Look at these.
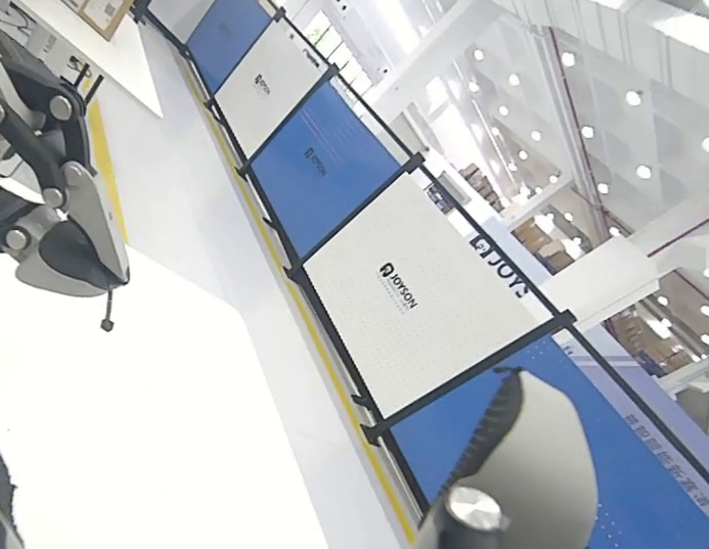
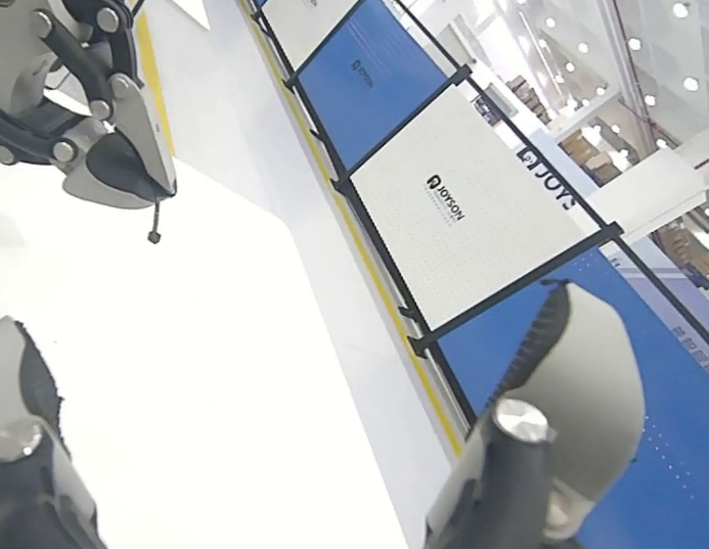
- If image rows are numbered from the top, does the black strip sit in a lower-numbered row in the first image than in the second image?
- No
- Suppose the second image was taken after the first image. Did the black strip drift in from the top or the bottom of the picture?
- The bottom
